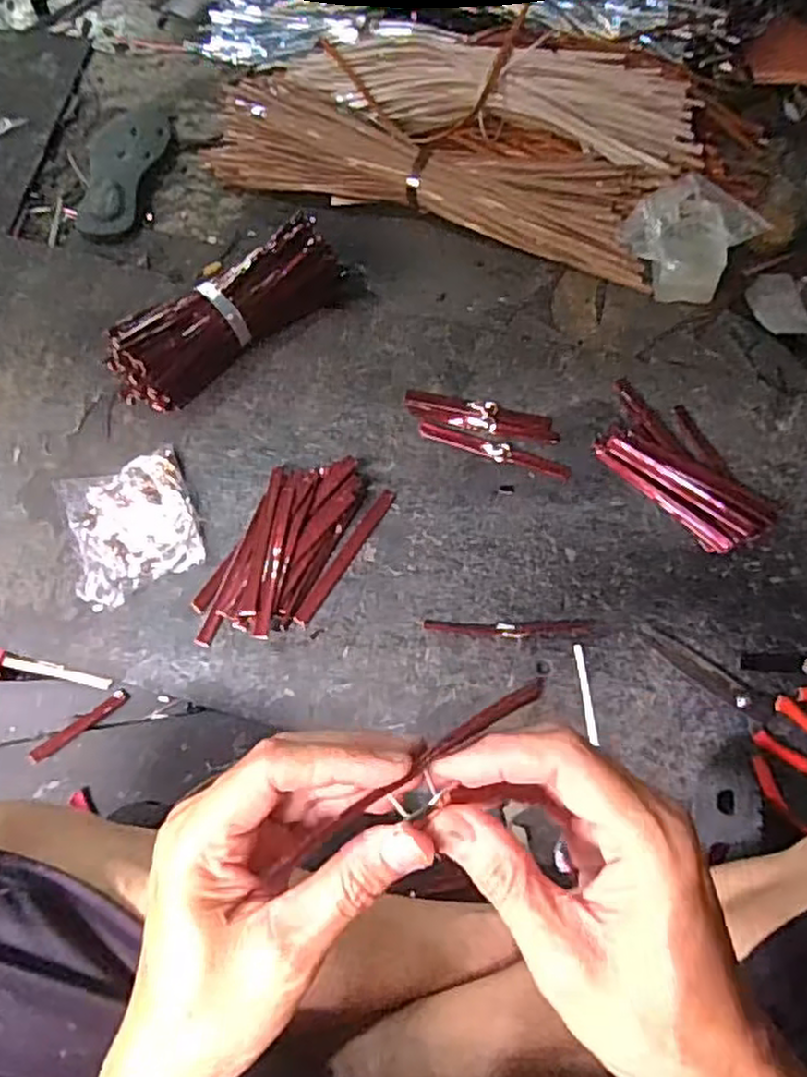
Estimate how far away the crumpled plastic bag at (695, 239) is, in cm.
76.8
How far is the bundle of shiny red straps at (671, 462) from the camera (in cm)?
65.0
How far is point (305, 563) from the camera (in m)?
0.621
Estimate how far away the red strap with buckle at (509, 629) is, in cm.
60.8
